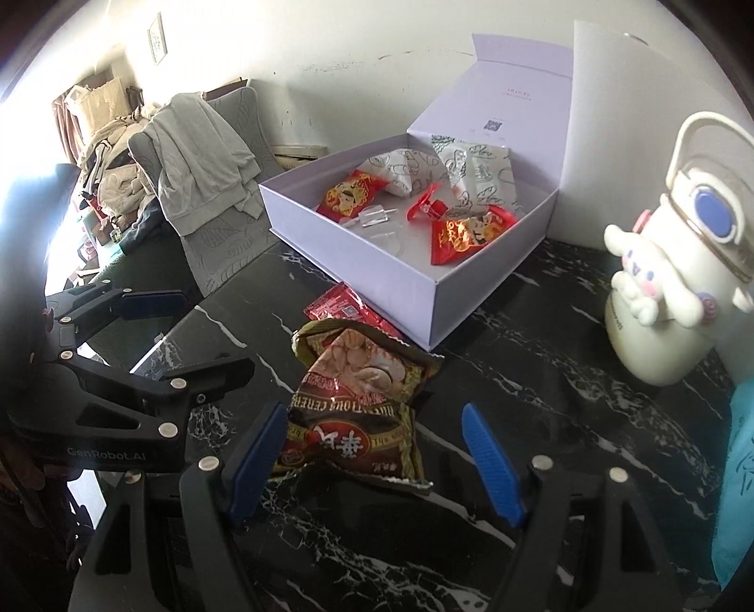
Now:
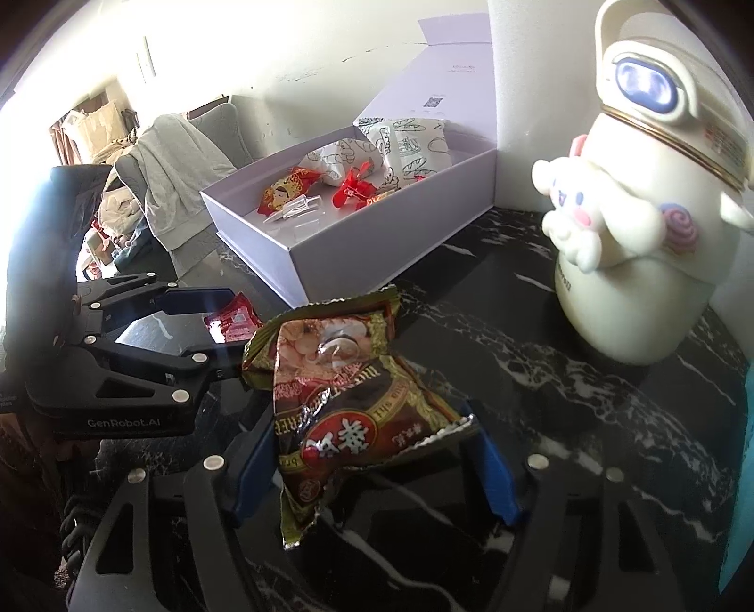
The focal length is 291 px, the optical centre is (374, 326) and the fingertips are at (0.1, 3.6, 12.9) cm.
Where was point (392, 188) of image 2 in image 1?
[467, 212]
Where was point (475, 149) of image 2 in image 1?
[533, 181]
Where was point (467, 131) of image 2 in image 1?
[525, 161]
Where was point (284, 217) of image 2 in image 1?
[365, 226]
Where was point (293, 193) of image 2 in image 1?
[360, 198]
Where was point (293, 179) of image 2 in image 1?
[360, 184]
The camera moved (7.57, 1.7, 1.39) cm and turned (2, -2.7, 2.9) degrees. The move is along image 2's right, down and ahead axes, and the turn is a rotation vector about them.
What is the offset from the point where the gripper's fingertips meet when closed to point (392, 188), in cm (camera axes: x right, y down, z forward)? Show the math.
Match in image 1: (467, 212)
Lens distortion: too large to triangulate
Depth ≈ 23.8 cm
Right of the camera ≈ 1.6 cm
Down from the camera ≈ -12.3 cm
From the fingertips = (right, down, depth) - fingertips = (1.6, -12.3, 23.8) - (0.1, 3.6, 12.9) = (1.5, -15.9, 10.9) cm
Between the fingers? no
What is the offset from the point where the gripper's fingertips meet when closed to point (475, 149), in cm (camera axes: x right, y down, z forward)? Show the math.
Match in image 1: (533, 181)
Lens distortion: too large to triangulate
Depth ≈ 23.1 cm
Right of the camera ≈ 9.8 cm
Down from the camera ≈ -17.2 cm
From the fingertips = (right, down, depth) - fingertips = (9.8, -17.2, 23.1) - (0.1, 3.6, 12.9) = (9.7, -20.8, 10.2) cm
Between the fingers? no
